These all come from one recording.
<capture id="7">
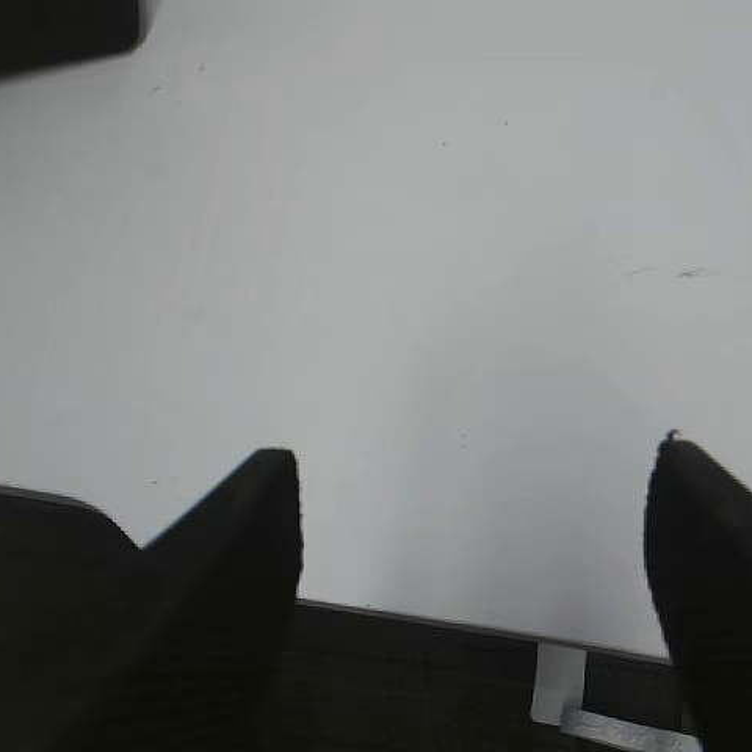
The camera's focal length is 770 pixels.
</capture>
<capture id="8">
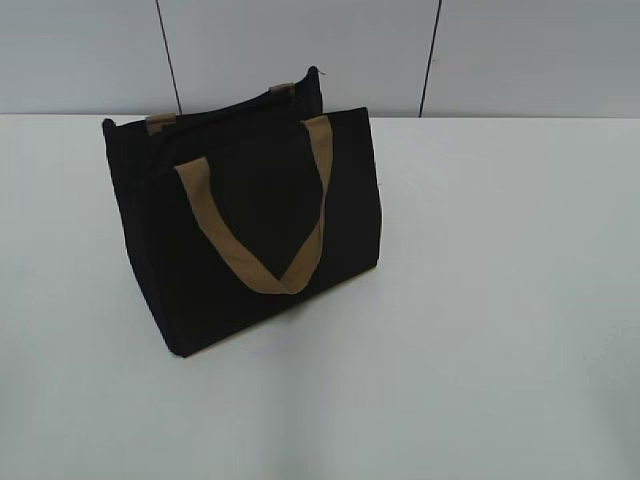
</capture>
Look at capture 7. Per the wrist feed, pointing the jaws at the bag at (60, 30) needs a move up.
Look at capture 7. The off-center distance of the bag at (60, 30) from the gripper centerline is 20.3 cm left.
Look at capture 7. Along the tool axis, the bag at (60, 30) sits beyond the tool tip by 32.5 cm.
